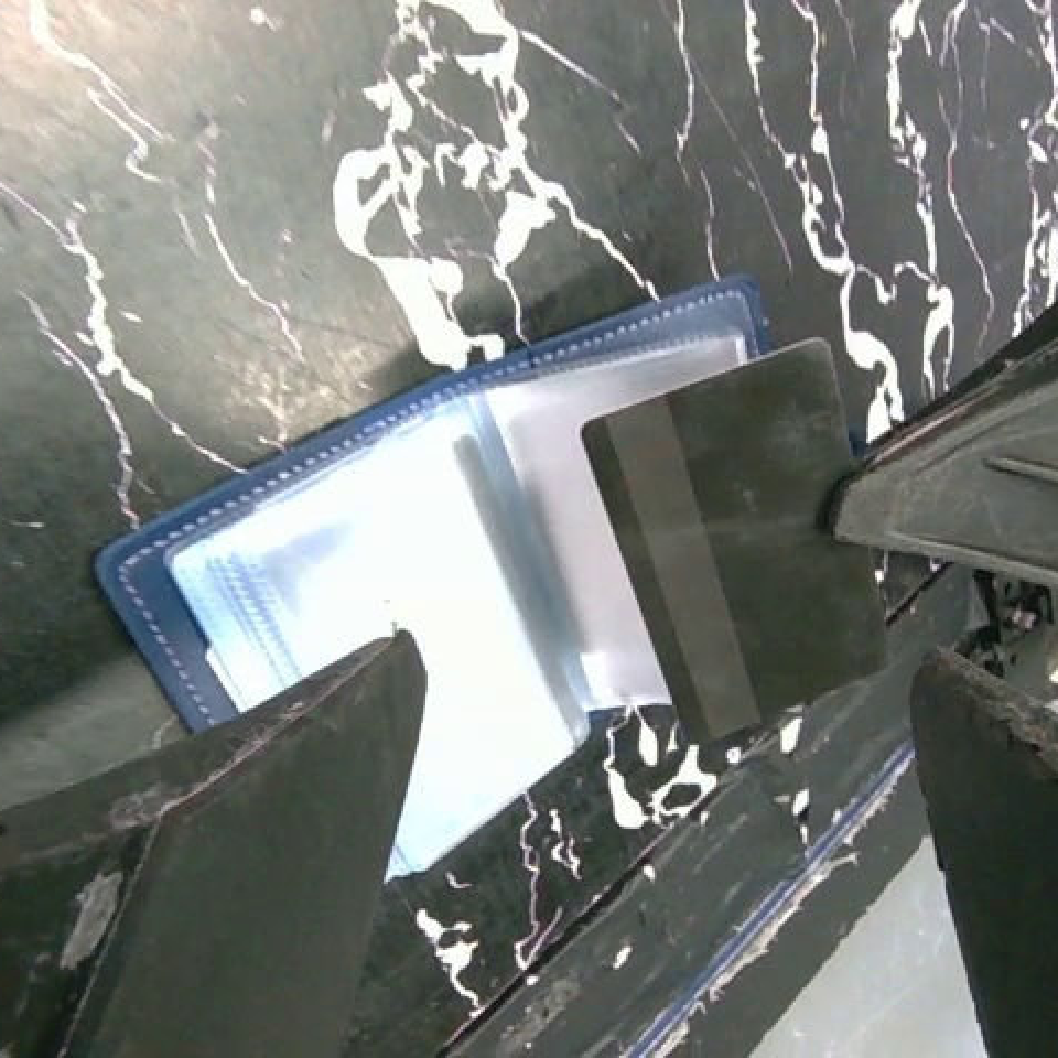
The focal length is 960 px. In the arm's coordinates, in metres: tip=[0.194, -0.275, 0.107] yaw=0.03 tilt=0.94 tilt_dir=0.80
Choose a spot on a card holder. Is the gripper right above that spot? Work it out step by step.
Card holder: at (393, 563)
Spot straight below the gripper: (398, 546)
Error right in the image ≈ -0.001 m
Error up in the image ≈ -0.004 m
Image right, in the arm's axes = (cos(yaw), sin(yaw)) = (cos(0.03), sin(0.03)) = (1.000, 0.030)
Image up, in the arm's axes = (-sin(yaw), cos(yaw)) = (-0.030, 1.000)
Move = error right · image right + error up · image up = -0.001 · (1.000, 0.030) + (-0.004) · (-0.030, 1.000) = (-0.001, -0.004) m
Target = tip + move = (0.194, -0.275) + (-0.001, -0.004) = (0.193, -0.279) m
Length of the move = √((-0.001)² + (-0.004)²) = 0.004 m
Lined up (within 0.02 m)? 0.004 < 0.02, so yes
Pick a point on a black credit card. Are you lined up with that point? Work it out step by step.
Black credit card: at (737, 541)
Spot straight below the gripper: (398, 546)
Error right in the image ≈ 0.052 m
Error up in the image ≈ 0.001 m
Image right, in the arm's axes = (cos(yaw), sin(yaw)) = (cos(0.03), sin(0.03)) = (1.000, 0.030)
Image up, in the arm's axes = (-sin(yaw), cos(yaw)) = (-0.030, 1.000)
Move = error right · image right + error up · image up = 0.052 · (1.000, 0.030) + 0.001 · (-0.030, 1.000) = (0.052, 0.003) m
Target = tip + move = (0.194, -0.275) + (0.052, 0.003) = (0.246, -0.272) m
Length of the move = √(0.052² + 0.003²) = 0.052 m
Lined up (within 0.02 m)? 0.052 ≥ 0.02, so no
